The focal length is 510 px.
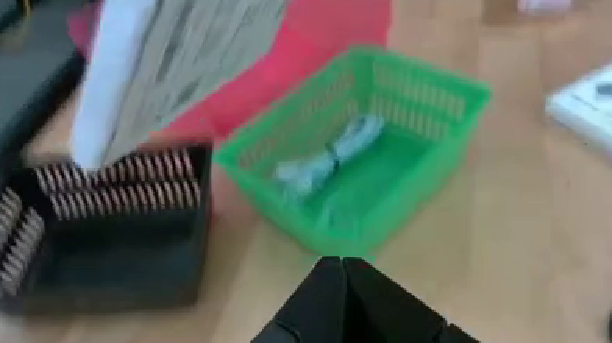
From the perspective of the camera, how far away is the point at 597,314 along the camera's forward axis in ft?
0.90

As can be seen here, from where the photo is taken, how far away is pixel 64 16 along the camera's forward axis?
2.55 meters

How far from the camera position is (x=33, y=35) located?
2.46 metres

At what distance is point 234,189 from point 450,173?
0.508 ft

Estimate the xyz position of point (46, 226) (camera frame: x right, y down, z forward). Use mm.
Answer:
(-192, 41, 362)

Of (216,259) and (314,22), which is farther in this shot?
(314,22)

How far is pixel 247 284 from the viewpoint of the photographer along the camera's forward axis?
1.032 ft

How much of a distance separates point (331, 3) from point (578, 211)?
0.27 meters

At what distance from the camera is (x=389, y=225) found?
0.31 meters

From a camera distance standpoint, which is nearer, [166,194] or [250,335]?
[250,335]

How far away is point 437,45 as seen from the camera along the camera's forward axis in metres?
0.47

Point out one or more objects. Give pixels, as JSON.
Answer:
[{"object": "green-and-white box", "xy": [195, 16]}]

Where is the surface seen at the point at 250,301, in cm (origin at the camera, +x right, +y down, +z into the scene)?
(-3.4, 8.0, 30.5)

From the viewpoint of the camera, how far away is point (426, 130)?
37.4 centimetres

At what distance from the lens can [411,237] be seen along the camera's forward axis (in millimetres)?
325

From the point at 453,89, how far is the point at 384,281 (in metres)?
0.28

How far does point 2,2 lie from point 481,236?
3.23m

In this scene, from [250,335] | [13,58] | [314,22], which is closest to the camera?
[250,335]
